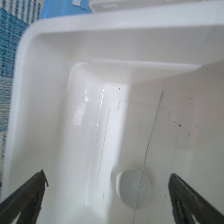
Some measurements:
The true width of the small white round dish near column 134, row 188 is 63 millimetres.
